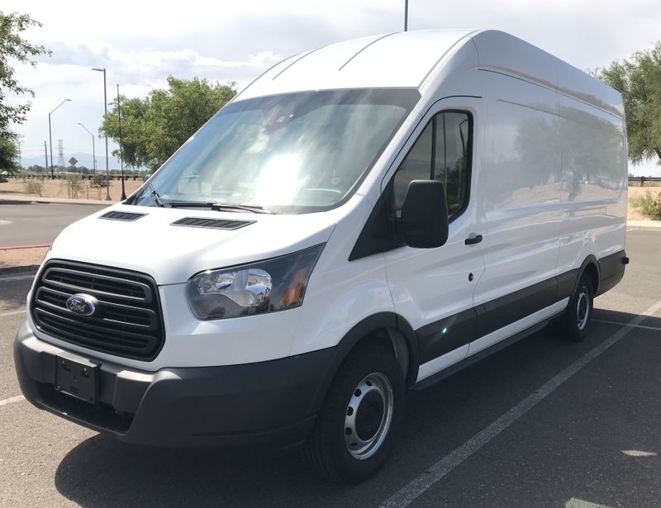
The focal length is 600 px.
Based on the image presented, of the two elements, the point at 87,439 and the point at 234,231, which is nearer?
the point at 234,231

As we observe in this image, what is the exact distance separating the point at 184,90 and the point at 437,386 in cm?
3972

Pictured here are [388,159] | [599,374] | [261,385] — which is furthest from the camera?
[599,374]

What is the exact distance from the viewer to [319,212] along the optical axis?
303 centimetres

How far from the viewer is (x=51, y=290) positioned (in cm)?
309

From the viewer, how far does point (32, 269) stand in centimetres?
986

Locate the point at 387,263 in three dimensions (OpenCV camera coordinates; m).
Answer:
(0.31, 0.05, 3.23)

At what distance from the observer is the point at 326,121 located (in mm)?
3549

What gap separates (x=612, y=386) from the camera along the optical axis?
16.2ft

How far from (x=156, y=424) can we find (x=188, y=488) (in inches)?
29.4

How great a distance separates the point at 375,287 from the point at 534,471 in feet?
4.80

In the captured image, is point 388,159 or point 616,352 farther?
point 616,352

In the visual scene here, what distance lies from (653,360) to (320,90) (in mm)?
4220

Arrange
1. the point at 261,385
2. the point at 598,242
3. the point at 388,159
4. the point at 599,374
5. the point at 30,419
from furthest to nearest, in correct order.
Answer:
the point at 598,242
the point at 599,374
the point at 30,419
the point at 388,159
the point at 261,385

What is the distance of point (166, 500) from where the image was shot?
121 inches

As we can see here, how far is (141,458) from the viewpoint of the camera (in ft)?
11.6

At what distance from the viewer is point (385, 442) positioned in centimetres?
340

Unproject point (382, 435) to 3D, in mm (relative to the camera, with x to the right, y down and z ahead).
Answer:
(293, 1033, 3393)

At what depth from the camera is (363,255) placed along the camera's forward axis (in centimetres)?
306

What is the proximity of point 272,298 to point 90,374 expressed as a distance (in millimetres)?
956

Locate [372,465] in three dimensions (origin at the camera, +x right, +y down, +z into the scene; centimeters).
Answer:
(23, 117, 330)

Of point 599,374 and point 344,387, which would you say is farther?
point 599,374

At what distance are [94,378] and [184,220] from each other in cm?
89
